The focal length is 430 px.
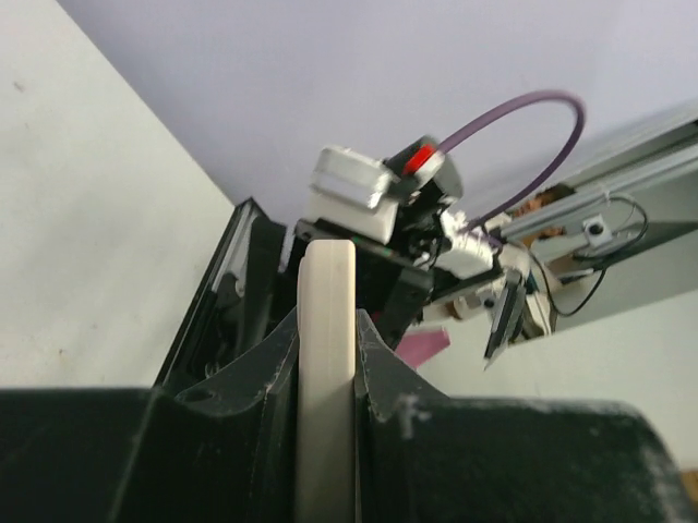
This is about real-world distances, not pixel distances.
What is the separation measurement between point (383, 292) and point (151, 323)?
0.362 meters

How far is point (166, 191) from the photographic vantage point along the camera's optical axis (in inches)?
25.43

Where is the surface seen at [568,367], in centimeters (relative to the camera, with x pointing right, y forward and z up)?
(124.0, 237.7, -56.6)

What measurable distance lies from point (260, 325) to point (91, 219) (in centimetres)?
34.4

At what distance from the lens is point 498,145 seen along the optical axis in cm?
81.7

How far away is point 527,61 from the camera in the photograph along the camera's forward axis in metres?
0.708

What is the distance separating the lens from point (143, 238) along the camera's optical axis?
569 mm

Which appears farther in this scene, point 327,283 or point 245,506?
point 327,283

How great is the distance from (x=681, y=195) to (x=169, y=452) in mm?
3554

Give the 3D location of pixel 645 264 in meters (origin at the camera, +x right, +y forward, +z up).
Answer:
(1.851, 2.631, 0.014)

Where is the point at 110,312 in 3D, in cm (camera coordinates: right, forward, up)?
(-26.8, 48.4, -5.2)

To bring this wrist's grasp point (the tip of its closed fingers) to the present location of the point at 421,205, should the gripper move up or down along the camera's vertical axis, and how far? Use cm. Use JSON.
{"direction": "up", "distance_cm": 6.4}

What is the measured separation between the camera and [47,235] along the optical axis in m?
0.451

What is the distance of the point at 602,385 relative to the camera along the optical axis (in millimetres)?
2230

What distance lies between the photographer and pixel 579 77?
72.9 centimetres

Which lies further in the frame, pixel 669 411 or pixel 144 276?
pixel 669 411

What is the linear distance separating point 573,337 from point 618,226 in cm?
195.0

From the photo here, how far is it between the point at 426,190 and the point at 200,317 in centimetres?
40.9

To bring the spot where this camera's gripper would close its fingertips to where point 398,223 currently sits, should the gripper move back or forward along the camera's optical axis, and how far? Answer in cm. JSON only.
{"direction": "forward", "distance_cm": 19.6}

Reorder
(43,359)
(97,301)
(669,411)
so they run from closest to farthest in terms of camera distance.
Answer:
(43,359), (97,301), (669,411)

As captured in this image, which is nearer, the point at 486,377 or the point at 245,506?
the point at 245,506

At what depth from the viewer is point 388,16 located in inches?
25.73

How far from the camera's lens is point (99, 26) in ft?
2.100

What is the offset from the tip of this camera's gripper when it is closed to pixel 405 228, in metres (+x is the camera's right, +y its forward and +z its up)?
(0.052, 0.198, 0.048)

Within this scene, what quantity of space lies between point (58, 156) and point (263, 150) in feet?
1.159

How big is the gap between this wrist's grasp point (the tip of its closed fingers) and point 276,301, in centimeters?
18.0

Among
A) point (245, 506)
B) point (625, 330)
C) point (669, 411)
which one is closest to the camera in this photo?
point (245, 506)
